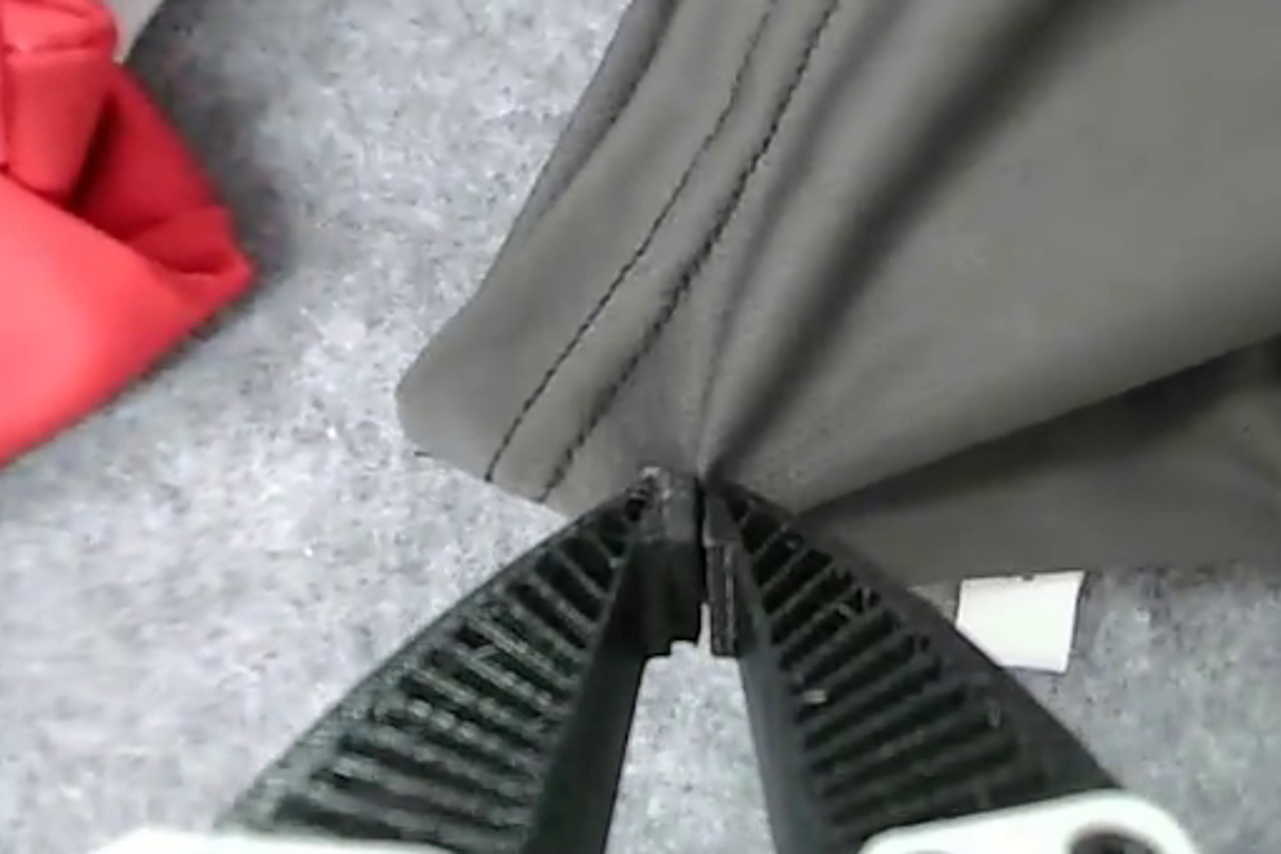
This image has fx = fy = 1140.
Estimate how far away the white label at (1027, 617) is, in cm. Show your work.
True size ~ 1.6 cm
Edge pixels: (958, 609), (1073, 623)
Size in the image = sqrt((1073 - 958)**2 + (623 - 609)**2) = 116 px
Depth = focal length * true size / size in the image = 1140 * 1.6 / 116 = 15.7 cm
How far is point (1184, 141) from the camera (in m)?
0.131
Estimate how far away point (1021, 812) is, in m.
0.078
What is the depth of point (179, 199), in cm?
14.7
